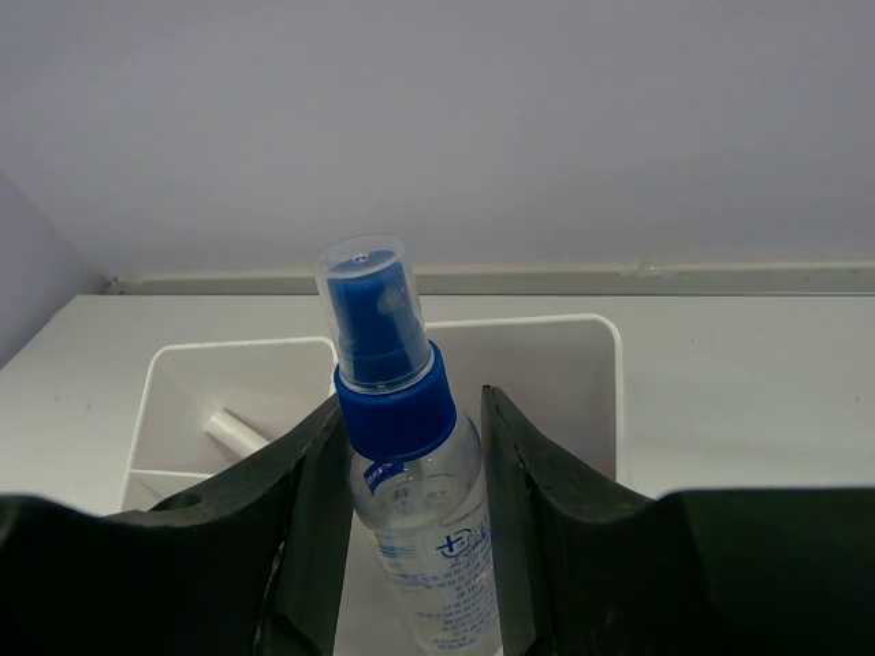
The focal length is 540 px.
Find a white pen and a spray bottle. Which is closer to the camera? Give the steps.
White pen: pixel (239, 433), depth ~ 25.1 cm
Spray bottle: pixel (404, 479), depth ~ 11.1 cm
Comparison: 11.1 < 25.1
Closer: spray bottle
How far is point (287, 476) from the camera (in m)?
0.09
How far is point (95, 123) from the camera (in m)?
0.45
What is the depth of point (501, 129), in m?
0.33
